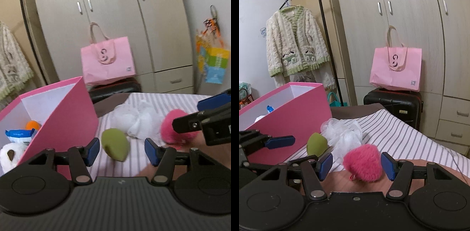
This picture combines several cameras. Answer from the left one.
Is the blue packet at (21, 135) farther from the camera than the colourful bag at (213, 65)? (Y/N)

N

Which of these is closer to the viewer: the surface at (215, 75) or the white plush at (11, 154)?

the white plush at (11, 154)

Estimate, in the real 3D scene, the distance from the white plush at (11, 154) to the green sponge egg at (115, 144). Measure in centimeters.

17.3 centimeters

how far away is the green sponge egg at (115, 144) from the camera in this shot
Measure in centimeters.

19.6 centimeters

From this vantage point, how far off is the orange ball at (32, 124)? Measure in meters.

0.298 meters

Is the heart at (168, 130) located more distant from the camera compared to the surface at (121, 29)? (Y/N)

N

